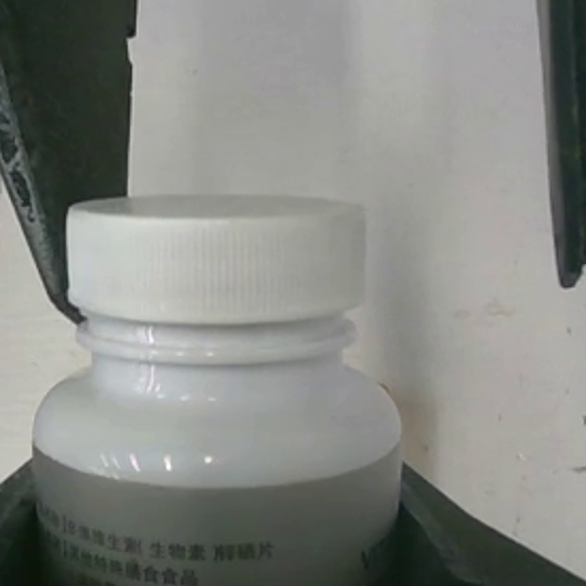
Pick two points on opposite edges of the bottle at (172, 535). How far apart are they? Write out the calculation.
True size ≈ 4.4 cm
Opposite edges: (43, 535), (391, 535)
Size in the image = 391 − 43 = 348 px
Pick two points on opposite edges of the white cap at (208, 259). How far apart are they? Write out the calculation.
True size ≈ 3.6 cm
Opposite edges: (69, 259), (363, 259)
Size in the image = 363 − 69 = 294 px
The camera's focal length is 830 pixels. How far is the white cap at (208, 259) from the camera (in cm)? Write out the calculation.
Depth = focal length × true size / size in the image = 830 × 3.6 / 294 = 10.2 cm
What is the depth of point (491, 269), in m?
0.323
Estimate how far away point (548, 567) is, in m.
0.092
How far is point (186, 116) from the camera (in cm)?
35.4
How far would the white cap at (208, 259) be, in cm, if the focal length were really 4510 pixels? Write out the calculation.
Depth = focal length × true size / size in the image = 4510 × 3.6 / 294 = 55.2 cm
